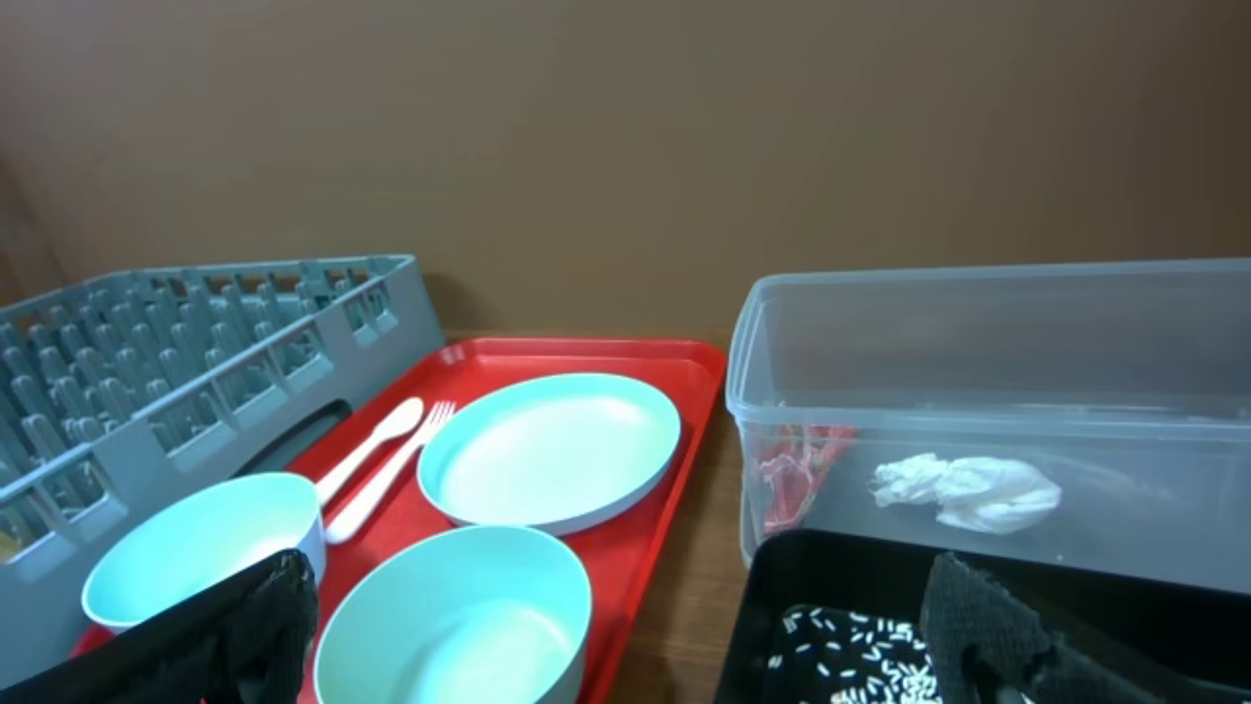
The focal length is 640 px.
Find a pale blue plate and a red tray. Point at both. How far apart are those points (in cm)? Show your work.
Pale blue plate: pixel (550, 456), depth ≈ 45.4 cm
Red tray: pixel (479, 364), depth ≈ 61.7 cm
Offset in the image plane ≈ 10.6 cm
Depth offset = 61.7 − 45.4 = 16.3 cm
Straight-line distance = √(offset in the image plane² + depth offset²) = √(10.6² + 16.3²) = 19.4 cm
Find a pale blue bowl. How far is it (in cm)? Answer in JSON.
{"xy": [458, 626], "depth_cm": 32.5}
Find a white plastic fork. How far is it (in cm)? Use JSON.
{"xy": [354, 515], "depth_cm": 42.0}
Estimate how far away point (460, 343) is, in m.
0.639
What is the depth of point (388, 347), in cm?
59.8
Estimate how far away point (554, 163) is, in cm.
60.1
